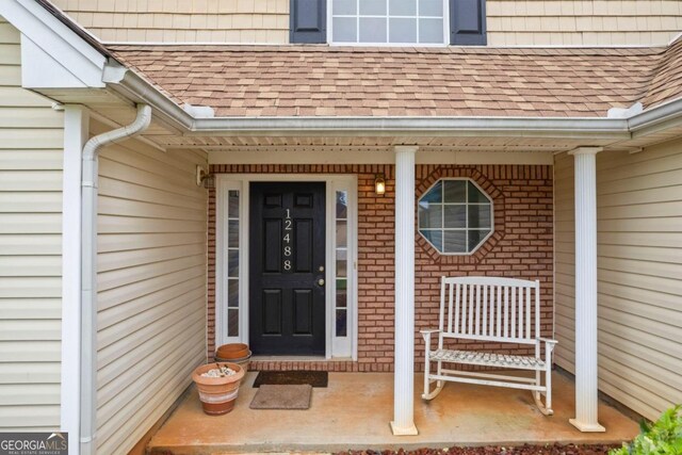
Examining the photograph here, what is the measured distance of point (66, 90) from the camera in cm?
197

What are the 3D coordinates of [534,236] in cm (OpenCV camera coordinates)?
(221, 10, 440)

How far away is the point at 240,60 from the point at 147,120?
196 cm

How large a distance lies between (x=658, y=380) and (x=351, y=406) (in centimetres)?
254

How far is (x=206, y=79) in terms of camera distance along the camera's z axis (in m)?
3.49

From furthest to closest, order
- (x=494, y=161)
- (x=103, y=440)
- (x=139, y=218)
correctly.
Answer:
(x=494, y=161), (x=139, y=218), (x=103, y=440)

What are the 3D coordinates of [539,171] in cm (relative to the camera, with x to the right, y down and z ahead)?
(227, -64, 439)

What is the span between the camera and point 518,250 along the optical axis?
4.39m

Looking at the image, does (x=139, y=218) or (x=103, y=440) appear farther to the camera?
(x=139, y=218)

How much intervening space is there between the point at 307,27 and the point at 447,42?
5.17 feet

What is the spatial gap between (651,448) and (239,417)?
9.54ft

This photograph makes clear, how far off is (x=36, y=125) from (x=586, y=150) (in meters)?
3.96

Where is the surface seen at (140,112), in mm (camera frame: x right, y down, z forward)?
(-1185, -679, 2270)

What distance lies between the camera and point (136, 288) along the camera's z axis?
2867 mm

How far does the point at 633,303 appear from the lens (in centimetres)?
337

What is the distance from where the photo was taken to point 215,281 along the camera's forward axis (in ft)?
14.5

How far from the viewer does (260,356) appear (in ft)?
14.7

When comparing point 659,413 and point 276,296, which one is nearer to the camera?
point 659,413

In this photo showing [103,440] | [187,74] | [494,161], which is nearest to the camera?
[103,440]

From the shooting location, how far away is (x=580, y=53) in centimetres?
416

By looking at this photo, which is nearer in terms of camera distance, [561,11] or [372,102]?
[372,102]

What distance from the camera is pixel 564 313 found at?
13.9ft

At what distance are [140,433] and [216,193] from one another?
248 cm
